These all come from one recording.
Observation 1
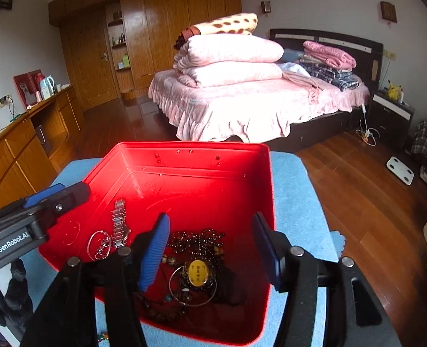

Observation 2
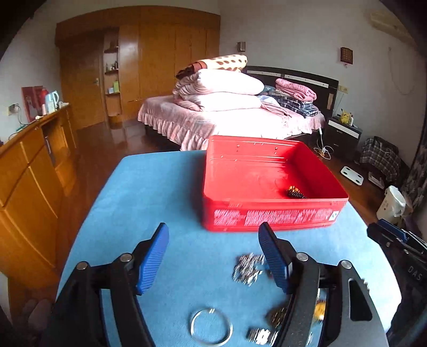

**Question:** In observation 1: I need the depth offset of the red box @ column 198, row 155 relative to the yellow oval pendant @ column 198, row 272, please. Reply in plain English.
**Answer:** The depth gap between the yellow oval pendant @ column 198, row 272 and the farther red box @ column 198, row 155 is 111 millimeters.

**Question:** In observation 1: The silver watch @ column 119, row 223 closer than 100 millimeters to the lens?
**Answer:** no

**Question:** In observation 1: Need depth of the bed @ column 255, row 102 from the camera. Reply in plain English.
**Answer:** Relative to the camera, the bed @ column 255, row 102 sits at a depth of 845 millimeters.

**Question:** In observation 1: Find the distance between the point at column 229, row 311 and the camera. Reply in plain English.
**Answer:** The point at column 229, row 311 sits 142 millimeters from the camera.

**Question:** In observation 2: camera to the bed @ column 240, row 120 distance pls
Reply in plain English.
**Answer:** The camera is separated from the bed @ column 240, row 120 by 1000 millimeters.

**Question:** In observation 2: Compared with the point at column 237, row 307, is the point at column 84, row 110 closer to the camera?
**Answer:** no

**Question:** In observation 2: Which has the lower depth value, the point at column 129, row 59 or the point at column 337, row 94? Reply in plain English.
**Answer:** Looking at the point at column 129, row 59 and the point at column 337, row 94, what sits nearer the lens is the point at column 337, row 94.

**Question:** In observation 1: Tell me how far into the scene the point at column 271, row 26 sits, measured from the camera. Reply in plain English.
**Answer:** In camera coordinates, the point at column 271, row 26 has a depth of 2204 millimeters.

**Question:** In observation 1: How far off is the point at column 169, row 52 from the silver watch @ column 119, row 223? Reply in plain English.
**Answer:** The distance separating the silver watch @ column 119, row 223 and the point at column 169, row 52 is roughly 3334 millimeters.

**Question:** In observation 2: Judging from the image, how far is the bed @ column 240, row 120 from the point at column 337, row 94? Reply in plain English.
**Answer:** From the bed @ column 240, row 120 to the point at column 337, row 94 it is 1915 millimeters.

